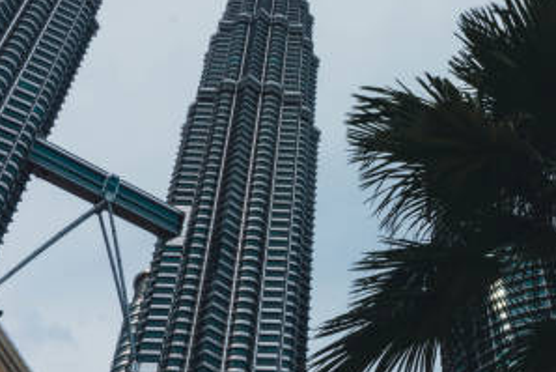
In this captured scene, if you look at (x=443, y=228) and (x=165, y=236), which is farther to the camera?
(x=165, y=236)

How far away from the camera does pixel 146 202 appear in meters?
50.8

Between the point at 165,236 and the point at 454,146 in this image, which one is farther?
the point at 165,236

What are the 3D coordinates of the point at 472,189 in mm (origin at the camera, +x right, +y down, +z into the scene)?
(1687, 34, 5521)

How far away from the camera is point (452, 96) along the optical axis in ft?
16.8

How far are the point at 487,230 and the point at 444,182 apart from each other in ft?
2.12

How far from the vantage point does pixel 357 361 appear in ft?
18.6

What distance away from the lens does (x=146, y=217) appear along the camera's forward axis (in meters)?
51.1

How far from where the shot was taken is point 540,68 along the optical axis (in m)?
5.26

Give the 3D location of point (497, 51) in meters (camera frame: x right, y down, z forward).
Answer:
(1.91, -1.17, 5.48)

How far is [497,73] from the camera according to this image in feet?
18.3

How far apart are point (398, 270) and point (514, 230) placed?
1.09 m

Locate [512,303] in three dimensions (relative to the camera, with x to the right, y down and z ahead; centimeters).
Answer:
(269, 135, 733)

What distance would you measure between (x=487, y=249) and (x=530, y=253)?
0.37 metres

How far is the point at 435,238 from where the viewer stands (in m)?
5.95

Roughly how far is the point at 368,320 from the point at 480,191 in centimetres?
147

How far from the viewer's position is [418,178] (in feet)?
19.3

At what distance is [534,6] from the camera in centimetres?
516

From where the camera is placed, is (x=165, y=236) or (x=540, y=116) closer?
(x=540, y=116)

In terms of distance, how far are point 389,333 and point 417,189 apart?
1345 millimetres

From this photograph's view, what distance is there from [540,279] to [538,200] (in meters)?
0.96
